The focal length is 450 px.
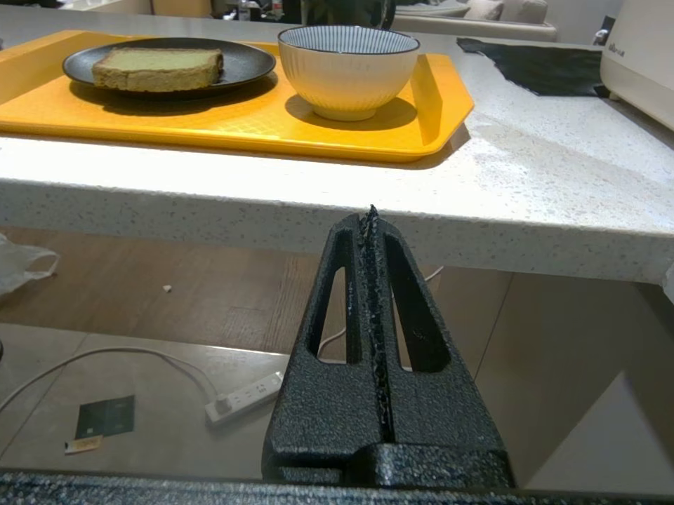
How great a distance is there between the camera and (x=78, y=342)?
1.241 metres

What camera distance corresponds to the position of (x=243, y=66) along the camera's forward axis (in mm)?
458

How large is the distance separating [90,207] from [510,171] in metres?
0.288

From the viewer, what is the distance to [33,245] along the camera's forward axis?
1.599 m

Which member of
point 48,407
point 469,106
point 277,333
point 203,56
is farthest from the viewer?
point 277,333

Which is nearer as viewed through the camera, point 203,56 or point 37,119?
point 37,119

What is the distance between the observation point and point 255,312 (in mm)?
1455

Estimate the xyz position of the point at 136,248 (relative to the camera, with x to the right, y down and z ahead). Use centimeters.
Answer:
(-74.4, -1.4, 163.8)

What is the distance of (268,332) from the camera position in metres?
1.396

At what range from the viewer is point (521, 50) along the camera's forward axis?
623mm

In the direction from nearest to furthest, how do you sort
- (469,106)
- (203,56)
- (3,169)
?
1. (3,169)
2. (469,106)
3. (203,56)

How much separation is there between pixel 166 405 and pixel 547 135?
107.7 cm

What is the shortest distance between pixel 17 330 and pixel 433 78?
1372 millimetres

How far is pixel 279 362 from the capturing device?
1224 millimetres

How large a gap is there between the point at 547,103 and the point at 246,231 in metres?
0.351

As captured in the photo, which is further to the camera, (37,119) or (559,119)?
(559,119)

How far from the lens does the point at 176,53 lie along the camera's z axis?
0.412 metres

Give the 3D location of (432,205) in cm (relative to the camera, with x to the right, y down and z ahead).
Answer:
(5.9, -2.9, 28.3)

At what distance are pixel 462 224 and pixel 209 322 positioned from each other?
4.159ft

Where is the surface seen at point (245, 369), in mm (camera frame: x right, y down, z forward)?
(-250, 317, 1208)

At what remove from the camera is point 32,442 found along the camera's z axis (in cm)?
103.9

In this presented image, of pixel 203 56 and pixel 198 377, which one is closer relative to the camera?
pixel 203 56

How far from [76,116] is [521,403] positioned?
1.859 feet
